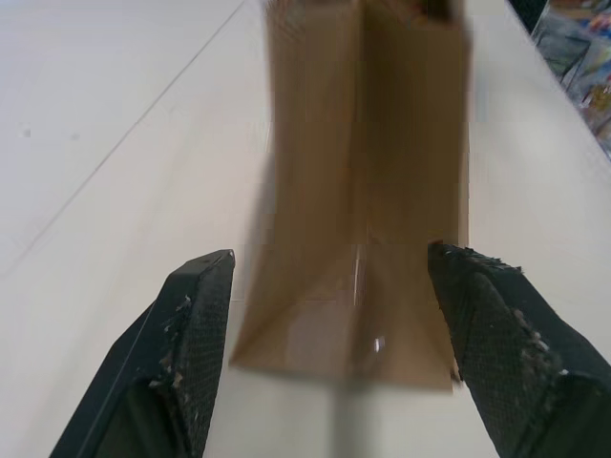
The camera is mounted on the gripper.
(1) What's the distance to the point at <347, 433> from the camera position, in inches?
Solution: 5.6 in.
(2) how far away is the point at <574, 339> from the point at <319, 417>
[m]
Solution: 0.108 m.
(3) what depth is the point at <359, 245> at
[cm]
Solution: 18.4 cm.
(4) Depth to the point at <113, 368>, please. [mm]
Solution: 61 mm.
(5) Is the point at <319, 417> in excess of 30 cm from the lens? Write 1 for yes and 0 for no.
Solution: 0
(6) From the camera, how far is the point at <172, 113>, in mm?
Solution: 321 mm.
